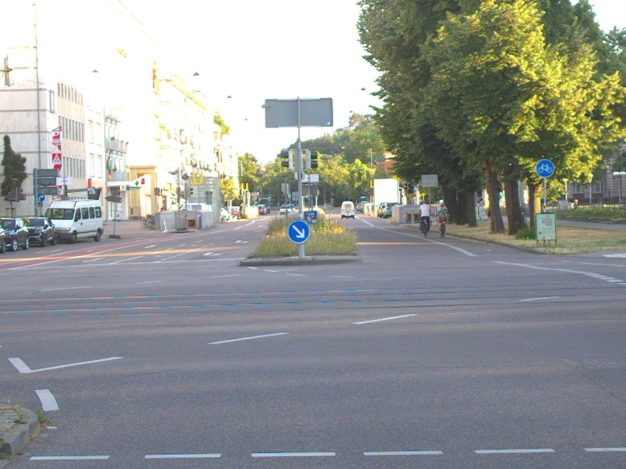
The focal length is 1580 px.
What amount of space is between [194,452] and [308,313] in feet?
38.9

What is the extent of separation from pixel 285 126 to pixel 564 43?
26.0 m

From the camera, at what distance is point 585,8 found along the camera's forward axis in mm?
67789

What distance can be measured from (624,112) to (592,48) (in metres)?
2.86

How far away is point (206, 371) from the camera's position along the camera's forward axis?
14.9 m

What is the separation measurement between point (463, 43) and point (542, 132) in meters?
4.80

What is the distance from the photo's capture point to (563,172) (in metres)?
51.9

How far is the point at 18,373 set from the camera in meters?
15.2

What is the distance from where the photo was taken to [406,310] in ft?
71.6

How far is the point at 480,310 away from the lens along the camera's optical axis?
71.1 feet

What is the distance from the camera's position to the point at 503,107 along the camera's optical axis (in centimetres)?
5953

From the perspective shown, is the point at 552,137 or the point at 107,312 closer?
the point at 107,312

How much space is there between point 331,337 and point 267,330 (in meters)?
1.26

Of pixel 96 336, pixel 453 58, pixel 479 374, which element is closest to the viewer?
pixel 479 374

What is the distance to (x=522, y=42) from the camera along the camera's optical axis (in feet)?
191

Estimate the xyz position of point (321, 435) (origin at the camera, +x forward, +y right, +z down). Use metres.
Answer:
(10.87, 0.06, 1.38)

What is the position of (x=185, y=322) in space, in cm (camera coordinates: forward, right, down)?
(2071, -167, 114)

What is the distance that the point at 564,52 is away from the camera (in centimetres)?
5824

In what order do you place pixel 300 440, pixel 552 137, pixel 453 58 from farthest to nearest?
pixel 453 58 > pixel 552 137 > pixel 300 440

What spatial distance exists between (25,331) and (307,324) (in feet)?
11.4

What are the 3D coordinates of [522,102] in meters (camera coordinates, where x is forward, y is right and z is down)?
(57.73, 7.69, -4.83)

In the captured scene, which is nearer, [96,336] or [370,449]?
[370,449]

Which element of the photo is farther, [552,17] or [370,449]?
[552,17]
